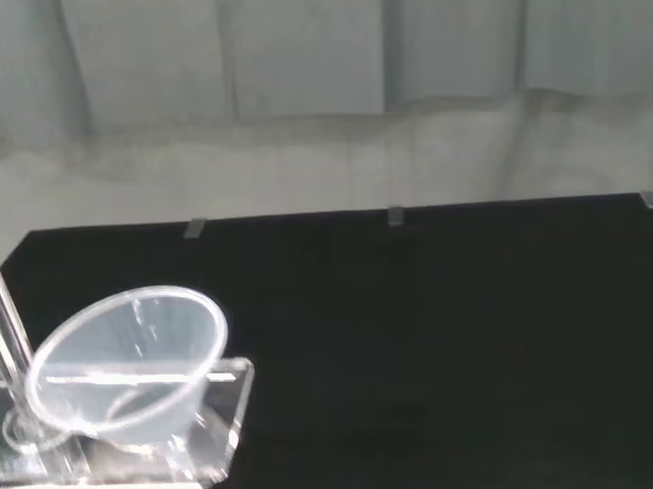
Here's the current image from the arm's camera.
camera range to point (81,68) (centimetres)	114
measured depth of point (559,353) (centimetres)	64
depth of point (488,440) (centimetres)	56
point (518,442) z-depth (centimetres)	56
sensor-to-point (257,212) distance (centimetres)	133
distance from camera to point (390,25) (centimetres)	113
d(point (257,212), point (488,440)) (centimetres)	83
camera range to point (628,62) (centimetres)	114
